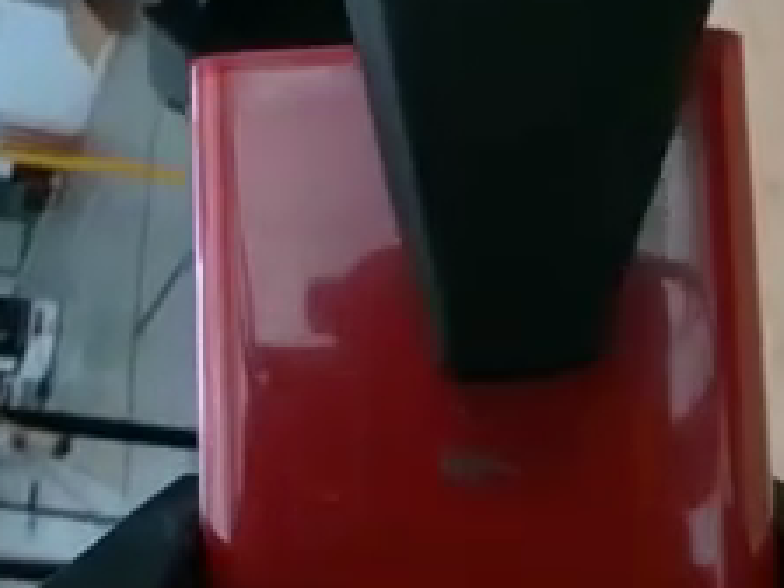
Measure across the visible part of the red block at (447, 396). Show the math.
Physical span ≈ 4.4 cm
Endpoints: (203, 405), (759, 385)
Apparent span = √((759 − 203)² + (405 − 385)²) = 556 px
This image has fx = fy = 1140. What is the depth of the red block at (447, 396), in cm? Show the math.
Distance from the camera = focal length × physical span / apparent span = 1140 × 4.4 / 556 = 9.0 cm
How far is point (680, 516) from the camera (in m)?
0.09
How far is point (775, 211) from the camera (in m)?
0.34
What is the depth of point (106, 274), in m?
4.51
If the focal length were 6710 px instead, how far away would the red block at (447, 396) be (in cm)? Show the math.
Distance from the camera = focal length × physical span / apparent span = 6710 × 4.4 / 556 = 53.1 cm
